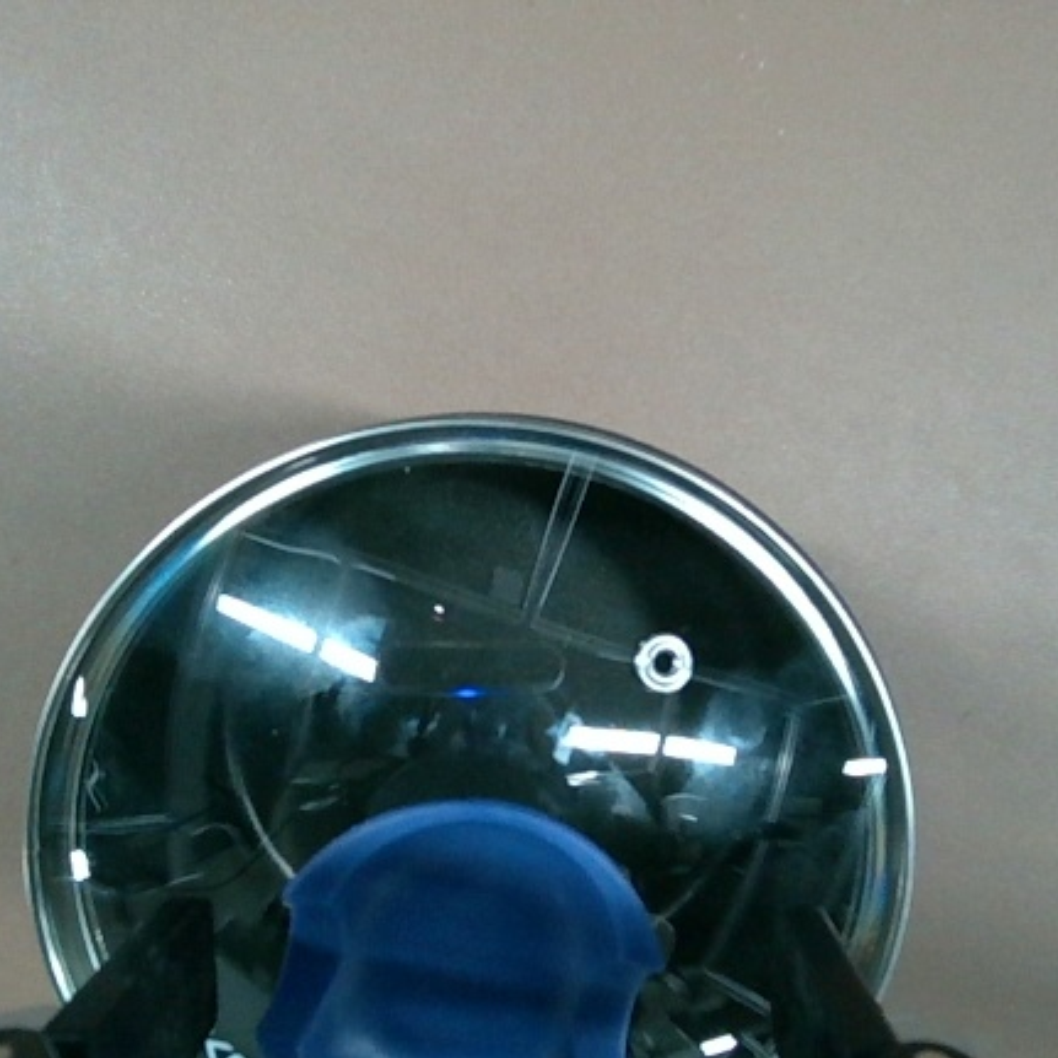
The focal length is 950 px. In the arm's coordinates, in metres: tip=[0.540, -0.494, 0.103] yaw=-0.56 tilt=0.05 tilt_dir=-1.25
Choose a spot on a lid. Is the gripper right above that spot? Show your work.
Lid: at (516, 612)
Spot straight below the gripper: (495, 959)
Error right in the image ≈ 0.006 m
Error up in the image ≈ 0.053 m
Image right, in the arm's axes = (cos(yaw), sin(yaw)) = (cos(-0.56), sin(-0.56)) = (0.847, -0.531)
Image up, in the arm's axes = (-sin(yaw), cos(yaw)) = (0.531, 0.847)
Move = error right × image right + error up × image up = 0.006 × (0.847, -0.531) + 0.053 × (0.531, 0.847) = (0.033, 0.042) m
New position = tip + move = (0.540, -0.494) + (0.033, 0.042) = (0.573, -0.452) m
Length of the move = √(0.033² + 0.042²) = 0.053 m
Lined up (within 0.02 m)? 0.053 ≥ 0.02, so no
